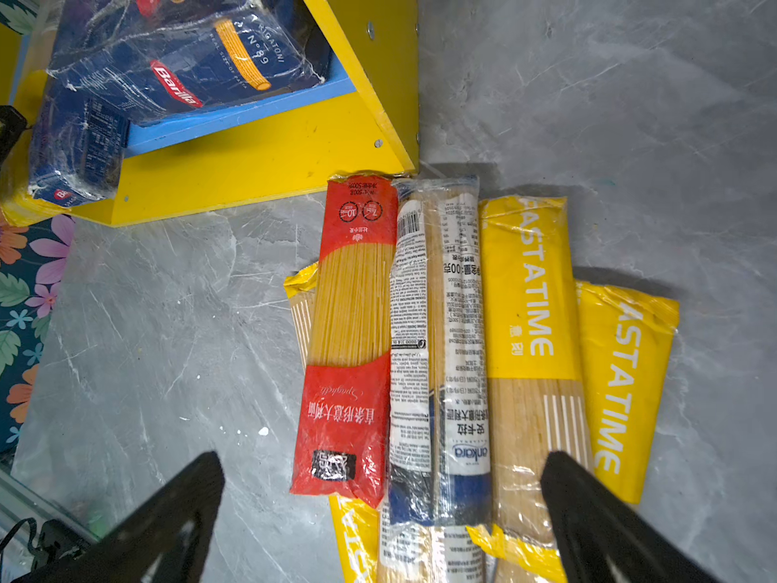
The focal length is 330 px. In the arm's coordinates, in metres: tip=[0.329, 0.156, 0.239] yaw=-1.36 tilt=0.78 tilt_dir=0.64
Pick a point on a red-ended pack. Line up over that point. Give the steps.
Red-ended pack: at (341, 448)
Going straight down, the gripper lands at: (463, 403)
Error right in the image ≈ -0.100 m
Error up in the image ≈ -0.036 m
Image right, in the arm's axes = (cos(yaw), sin(yaw)) = (cos(-1.36), sin(-1.36)) = (0.209, -0.978)
Image up, in the arm's axes = (-sin(yaw), cos(yaw)) = (0.978, 0.209)
Move = error right * image right + error up * image up = -0.100 * (0.209, -0.978) + (-0.036) * (0.978, 0.209) = (-0.056, 0.090) m
Target = tip + move = (0.329, 0.156) + (-0.056, 0.090) = (0.273, 0.246) m
Length of the move = sqrt((-0.056)^2 + 0.090^2) = 0.106 m
Already lined up (within 0.02 m)? 0.106 >= 0.02, so no
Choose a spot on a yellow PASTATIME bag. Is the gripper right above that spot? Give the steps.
Yellow PASTATIME bag: at (629, 322)
Going straight down, the gripper lands at: (463, 403)
Error right in the image ≈ 0.119 m
Error up in the image ≈ 0.053 m
Image right, in the arm's axes = (cos(yaw), sin(yaw)) = (cos(-1.36), sin(-1.36)) = (0.209, -0.978)
Image up, in the arm's axes = (-sin(yaw), cos(yaw)) = (0.978, 0.209)
Move = error right * image right + error up * image up = 0.119 * (0.209, -0.978) + 0.053 * (0.978, 0.209) = (0.077, -0.105) m
Target = tip + move = (0.329, 0.156) + (0.077, -0.105) = (0.406, 0.051) m
Length of the move = sqrt(0.077^2 + (-0.105)^2) = 0.130 m
Lined up (within 0.02 m)? 0.130 >= 0.02, so no
